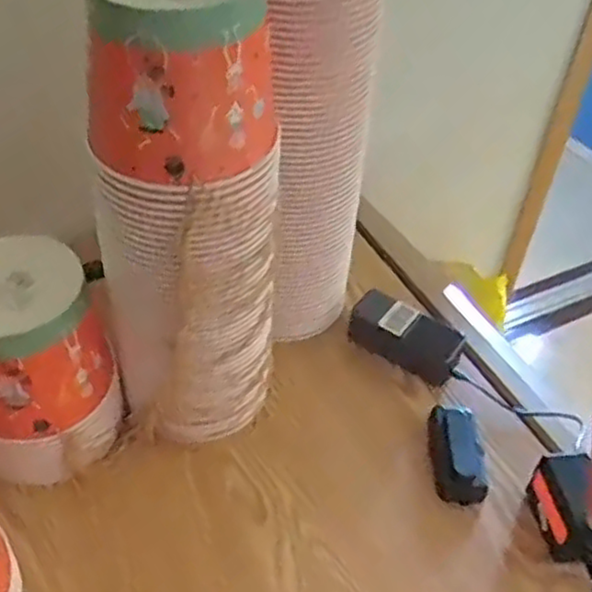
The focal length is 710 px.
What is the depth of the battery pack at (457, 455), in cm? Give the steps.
Endpoints: (449, 407), (464, 506)
Physical size ≈ 10.6 cm
Apparent size = √((464 − 449)² + (506 − 407)²) = 100 px
Depth = focal length × physical size / apparent size = 710 × 10.6 / 100 = 75.3 cm
